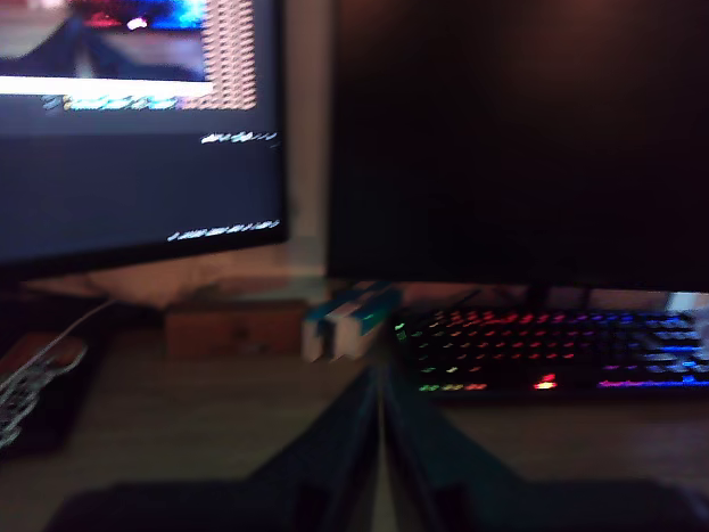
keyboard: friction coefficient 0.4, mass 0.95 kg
which one is more distant pixel (377, 332) or pixel (260, 415)
Answer:
Pixel (377, 332)
please estimate depth for pixel (411, 115)
Round it.
Answer:
~44 centimetres
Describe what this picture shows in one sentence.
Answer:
A dim, blurry desk with a lit monitor on the left, a dark monitor on the right above a keyboard with multicoloured lights, a brown box and small boxes between them, and dark gripper fingers in front.
Compute the depth of the lit keyboard at (549, 354) in camera coordinates. Round it.
Answer:
~53 centimetres
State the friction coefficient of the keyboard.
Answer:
0.4
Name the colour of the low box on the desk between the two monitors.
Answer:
Brown
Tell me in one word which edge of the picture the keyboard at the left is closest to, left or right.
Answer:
Right
